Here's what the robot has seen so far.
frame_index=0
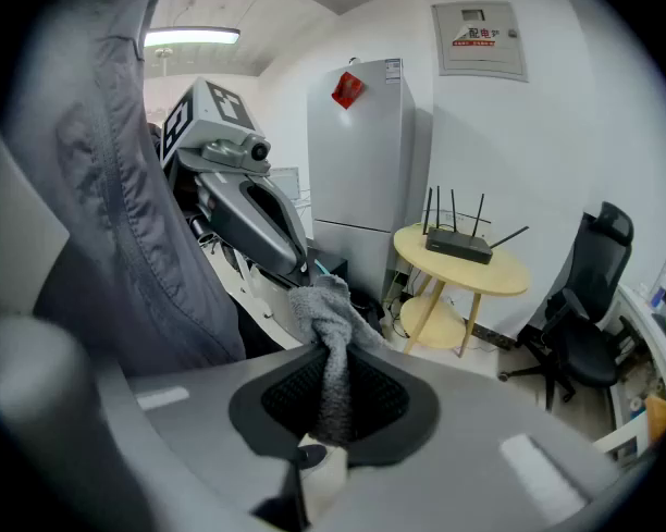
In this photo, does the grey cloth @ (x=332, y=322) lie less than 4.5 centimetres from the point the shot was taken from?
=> no
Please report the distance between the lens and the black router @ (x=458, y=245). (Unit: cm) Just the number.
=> 47.6
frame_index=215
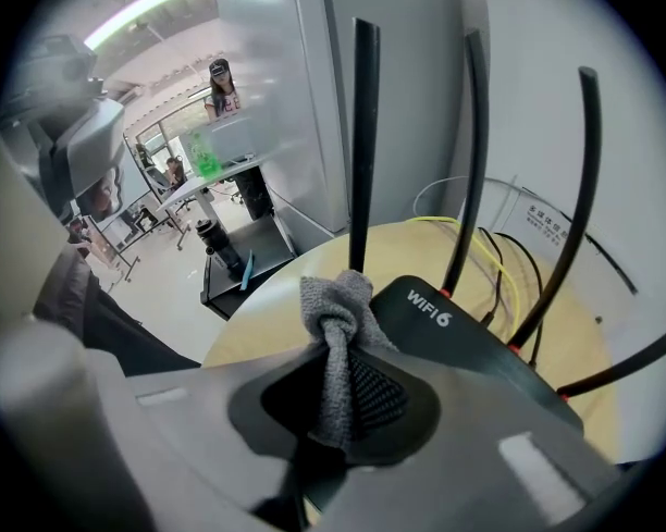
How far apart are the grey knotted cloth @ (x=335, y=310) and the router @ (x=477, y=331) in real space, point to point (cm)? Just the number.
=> 11.3
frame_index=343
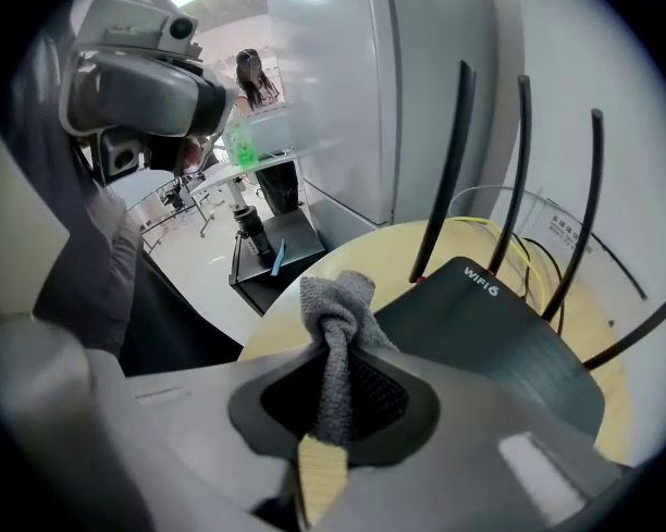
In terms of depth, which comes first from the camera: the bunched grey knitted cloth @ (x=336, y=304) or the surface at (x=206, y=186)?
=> bunched grey knitted cloth @ (x=336, y=304)
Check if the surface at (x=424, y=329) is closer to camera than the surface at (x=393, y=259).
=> yes
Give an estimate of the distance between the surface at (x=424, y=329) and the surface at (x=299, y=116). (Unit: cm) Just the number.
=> 64.6
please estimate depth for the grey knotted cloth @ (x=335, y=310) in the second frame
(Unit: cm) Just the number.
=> 10.7
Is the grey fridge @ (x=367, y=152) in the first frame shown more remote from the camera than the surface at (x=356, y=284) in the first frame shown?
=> no
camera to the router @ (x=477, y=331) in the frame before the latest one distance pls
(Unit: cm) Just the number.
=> 9.8
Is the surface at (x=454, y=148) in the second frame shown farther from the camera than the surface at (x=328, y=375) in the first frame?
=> yes
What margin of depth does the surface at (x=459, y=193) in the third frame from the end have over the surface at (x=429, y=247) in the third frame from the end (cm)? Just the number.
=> 19.0
